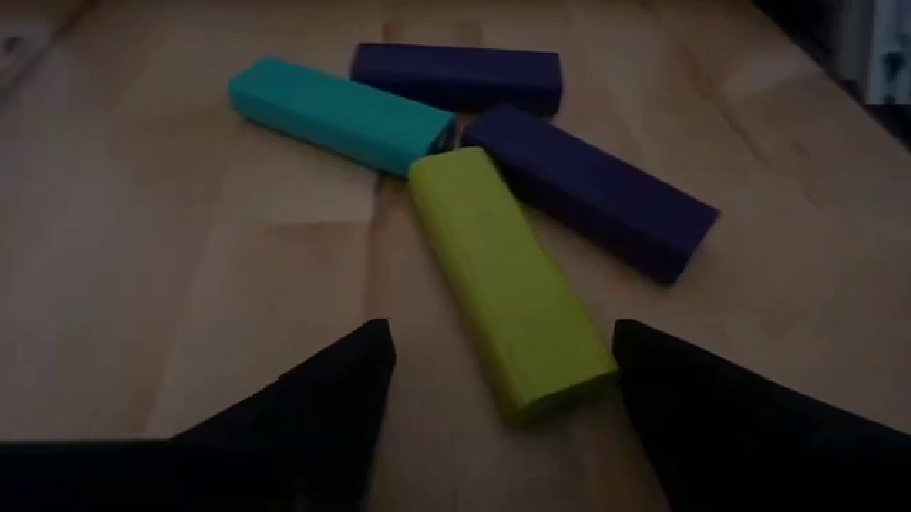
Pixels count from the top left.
The depth of the lime block near column 507, row 285 is 10 cm.
The photo places the teal block near column 342, row 115 at a depth of 14 cm.
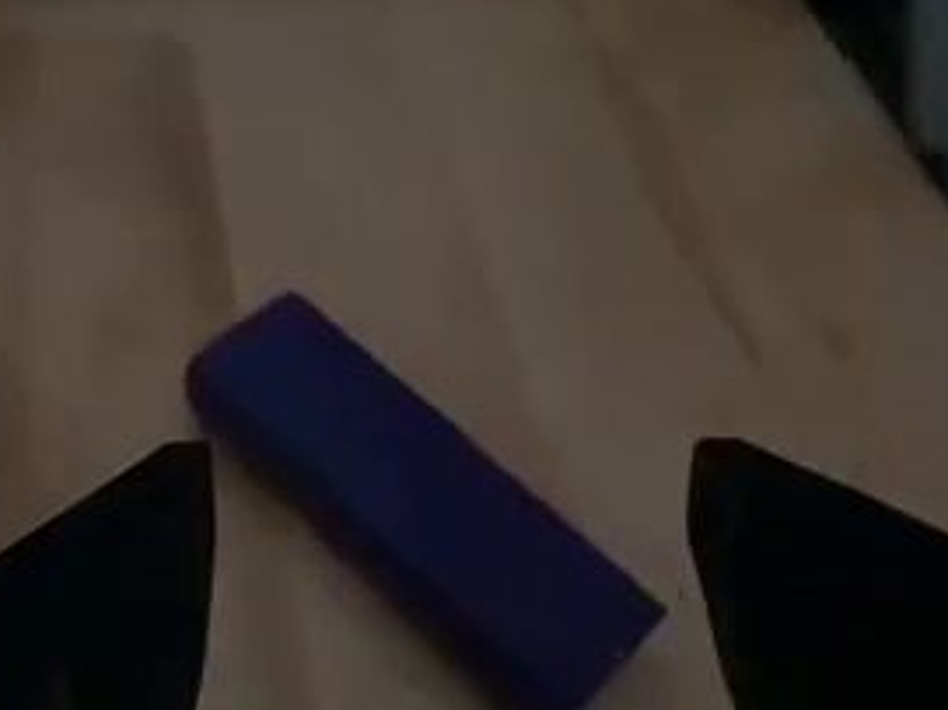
The depth of the dark purple block is 17 cm.
